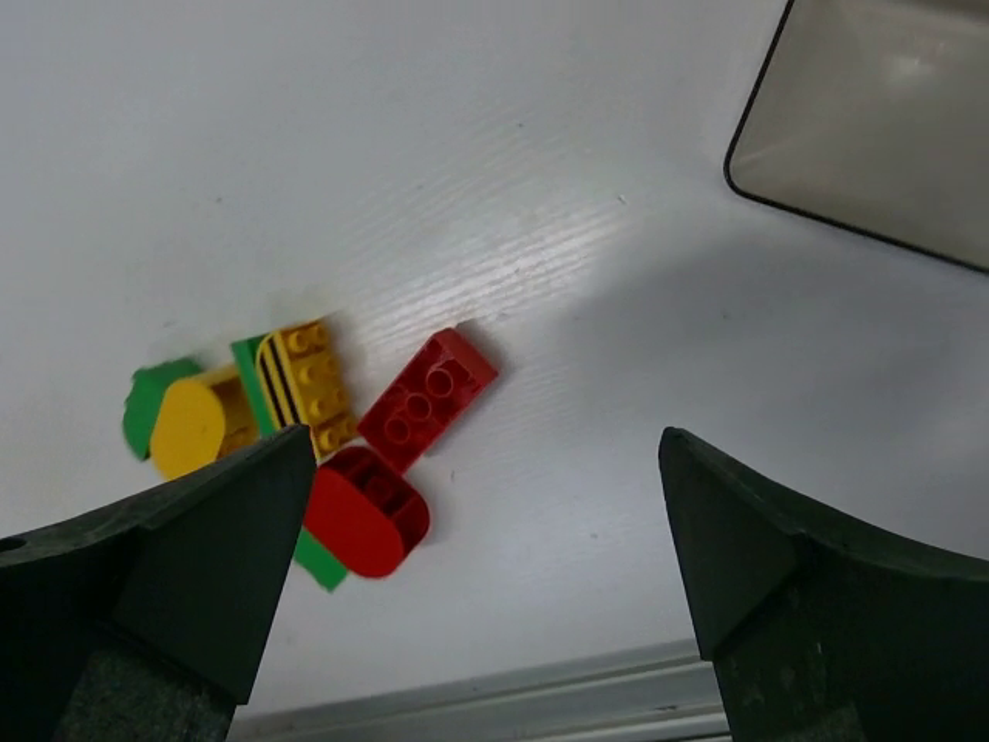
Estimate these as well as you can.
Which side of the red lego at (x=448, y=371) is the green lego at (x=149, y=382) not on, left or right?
right
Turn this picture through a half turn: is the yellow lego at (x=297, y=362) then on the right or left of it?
right
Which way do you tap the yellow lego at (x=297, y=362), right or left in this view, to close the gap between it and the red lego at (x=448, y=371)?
right
